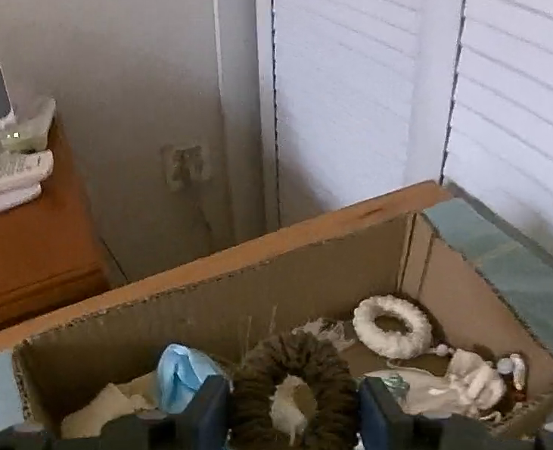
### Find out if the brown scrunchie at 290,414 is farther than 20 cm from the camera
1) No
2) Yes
1

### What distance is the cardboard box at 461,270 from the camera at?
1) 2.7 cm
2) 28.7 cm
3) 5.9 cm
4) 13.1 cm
2

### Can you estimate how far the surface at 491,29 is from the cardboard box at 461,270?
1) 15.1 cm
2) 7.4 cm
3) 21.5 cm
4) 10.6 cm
3

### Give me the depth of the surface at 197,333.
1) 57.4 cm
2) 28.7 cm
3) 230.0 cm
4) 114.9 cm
2

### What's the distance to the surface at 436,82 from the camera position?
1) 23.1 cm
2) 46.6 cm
2

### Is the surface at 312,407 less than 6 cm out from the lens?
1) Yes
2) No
2

